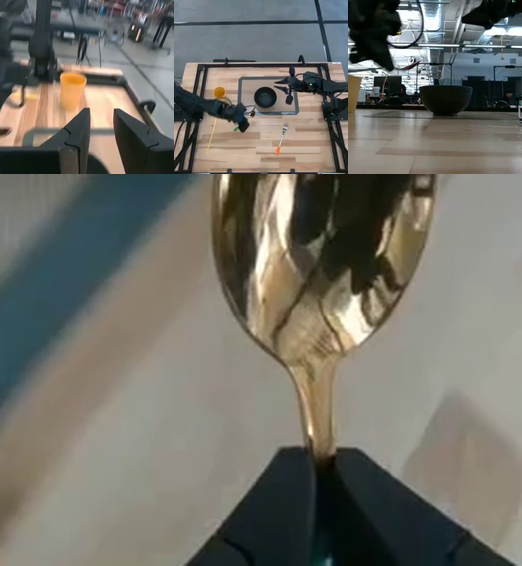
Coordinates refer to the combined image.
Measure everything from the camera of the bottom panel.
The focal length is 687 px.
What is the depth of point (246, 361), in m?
0.22
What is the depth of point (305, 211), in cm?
10.0
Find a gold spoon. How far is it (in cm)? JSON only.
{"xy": [332, 178], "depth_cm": 10.0}
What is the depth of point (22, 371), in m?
0.19
